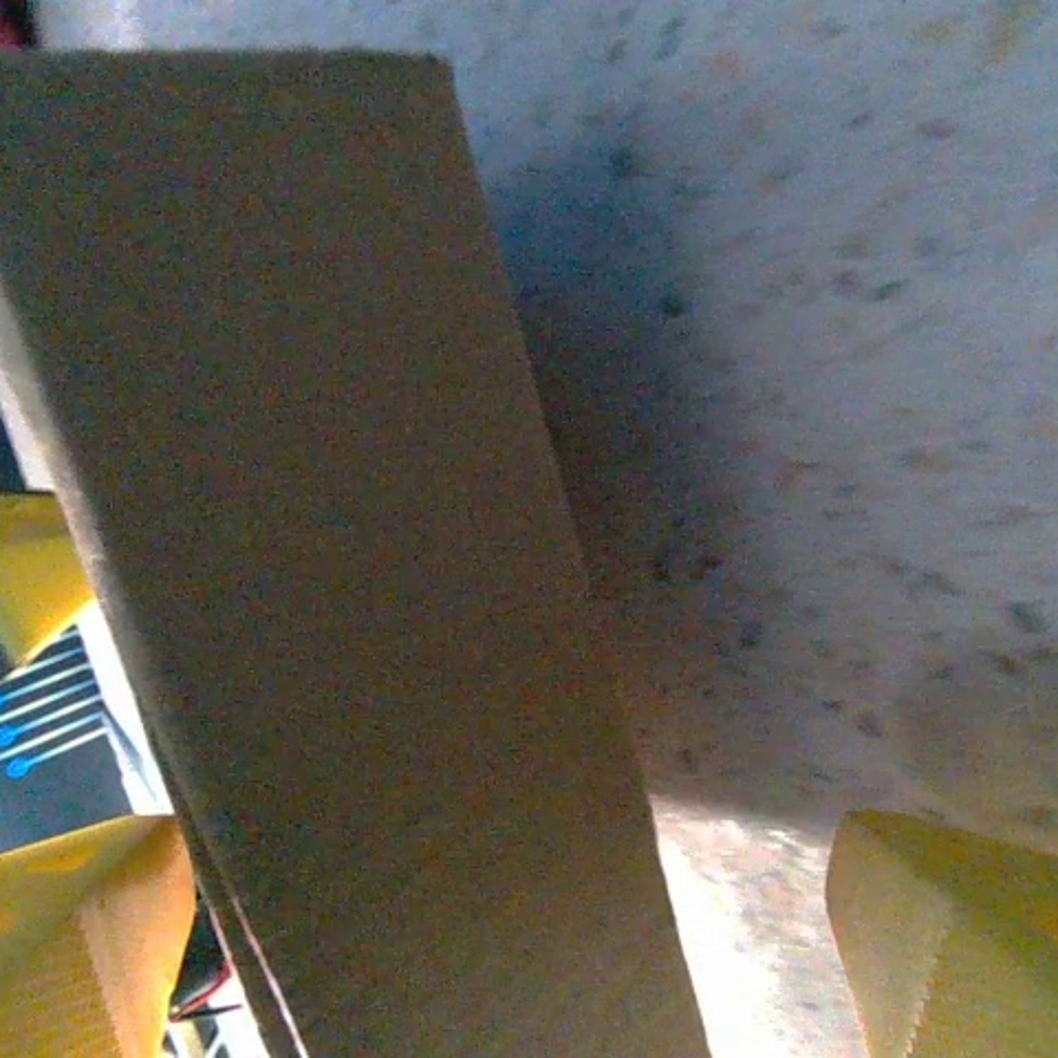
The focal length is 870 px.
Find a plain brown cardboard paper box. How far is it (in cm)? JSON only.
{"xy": [223, 263], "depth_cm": 6.9}
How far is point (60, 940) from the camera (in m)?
0.068
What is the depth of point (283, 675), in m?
0.073
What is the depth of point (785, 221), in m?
0.088
